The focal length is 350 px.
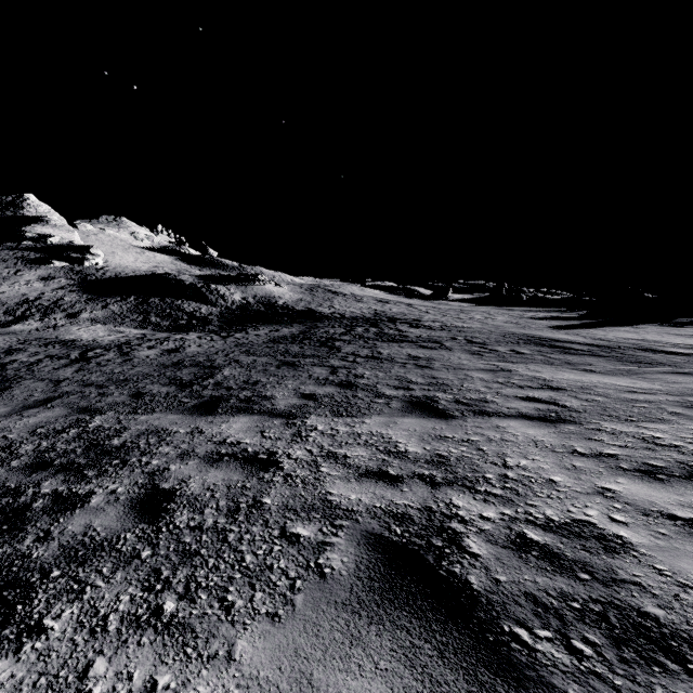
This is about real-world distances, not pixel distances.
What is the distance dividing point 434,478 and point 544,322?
29179 mm

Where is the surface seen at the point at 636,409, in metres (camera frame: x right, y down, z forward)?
(4.41, 0.96, 5.27)

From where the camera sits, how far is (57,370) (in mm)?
11078

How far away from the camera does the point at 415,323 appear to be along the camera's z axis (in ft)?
78.8

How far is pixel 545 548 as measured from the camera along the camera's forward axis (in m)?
2.09

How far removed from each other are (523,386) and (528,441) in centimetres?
345

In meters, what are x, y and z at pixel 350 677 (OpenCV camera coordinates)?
(0.02, 1.32, 1.38)

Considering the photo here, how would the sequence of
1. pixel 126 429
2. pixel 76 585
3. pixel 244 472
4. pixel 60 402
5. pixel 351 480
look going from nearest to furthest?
pixel 76 585 → pixel 351 480 → pixel 244 472 → pixel 126 429 → pixel 60 402

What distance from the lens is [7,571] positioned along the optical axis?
2.28 metres

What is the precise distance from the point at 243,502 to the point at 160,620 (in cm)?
116

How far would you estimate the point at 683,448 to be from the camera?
360 centimetres

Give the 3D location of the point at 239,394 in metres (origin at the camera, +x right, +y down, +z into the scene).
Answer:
(-2.34, 1.06, 7.59)

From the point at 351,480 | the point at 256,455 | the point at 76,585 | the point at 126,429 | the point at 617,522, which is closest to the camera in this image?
the point at 76,585

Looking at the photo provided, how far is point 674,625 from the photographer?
4.98ft

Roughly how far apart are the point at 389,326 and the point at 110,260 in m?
51.7

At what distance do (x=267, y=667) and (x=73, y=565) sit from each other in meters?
1.69

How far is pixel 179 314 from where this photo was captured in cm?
3034

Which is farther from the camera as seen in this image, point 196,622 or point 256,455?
point 256,455

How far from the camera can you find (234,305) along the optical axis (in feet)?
118

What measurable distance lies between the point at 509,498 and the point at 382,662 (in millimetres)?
1717

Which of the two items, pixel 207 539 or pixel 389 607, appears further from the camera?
pixel 207 539

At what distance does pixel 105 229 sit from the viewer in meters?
76.8

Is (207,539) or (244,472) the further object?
(244,472)
